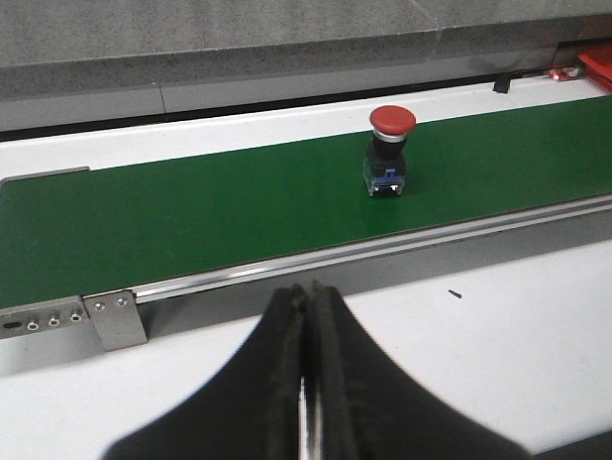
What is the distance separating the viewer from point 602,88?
72.4cm

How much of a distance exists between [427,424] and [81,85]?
608 mm

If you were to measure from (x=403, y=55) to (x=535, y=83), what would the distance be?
23.1cm

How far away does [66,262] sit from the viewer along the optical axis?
0.37 meters

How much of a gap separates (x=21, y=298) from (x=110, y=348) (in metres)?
0.08

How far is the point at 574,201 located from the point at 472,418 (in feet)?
0.70

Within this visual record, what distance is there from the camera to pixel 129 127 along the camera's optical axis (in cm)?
62.3

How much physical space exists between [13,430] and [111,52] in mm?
402

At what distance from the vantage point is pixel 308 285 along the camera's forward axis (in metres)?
0.45

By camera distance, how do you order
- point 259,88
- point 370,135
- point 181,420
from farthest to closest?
point 259,88, point 370,135, point 181,420

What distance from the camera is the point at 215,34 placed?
23.49 inches

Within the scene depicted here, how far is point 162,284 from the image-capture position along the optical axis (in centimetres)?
36.6

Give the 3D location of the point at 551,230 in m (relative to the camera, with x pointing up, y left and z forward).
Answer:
(0.000, -0.256, 0.512)

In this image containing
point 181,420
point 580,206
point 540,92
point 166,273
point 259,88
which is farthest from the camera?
point 540,92

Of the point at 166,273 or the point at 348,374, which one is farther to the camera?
the point at 166,273

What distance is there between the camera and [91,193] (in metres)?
0.43

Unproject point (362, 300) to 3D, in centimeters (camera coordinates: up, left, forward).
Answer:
(-6.4, -5.1, 44.2)

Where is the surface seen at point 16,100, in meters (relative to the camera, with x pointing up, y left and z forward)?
(0.151, 0.338, 0.565)

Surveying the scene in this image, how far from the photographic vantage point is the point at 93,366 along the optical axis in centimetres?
39.0

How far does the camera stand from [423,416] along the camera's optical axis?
6.7 centimetres

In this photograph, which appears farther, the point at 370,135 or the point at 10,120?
the point at 10,120

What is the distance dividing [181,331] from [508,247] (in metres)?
0.33
